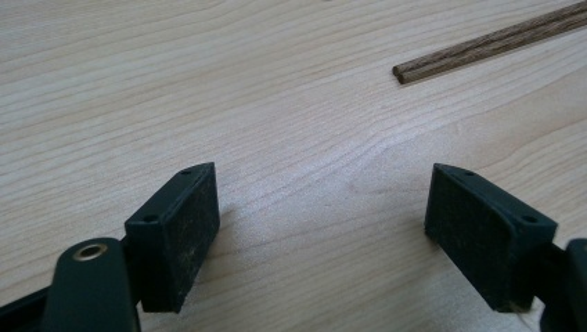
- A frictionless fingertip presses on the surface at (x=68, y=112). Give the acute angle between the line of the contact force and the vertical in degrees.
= 0
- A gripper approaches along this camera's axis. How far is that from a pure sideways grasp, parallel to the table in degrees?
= 61
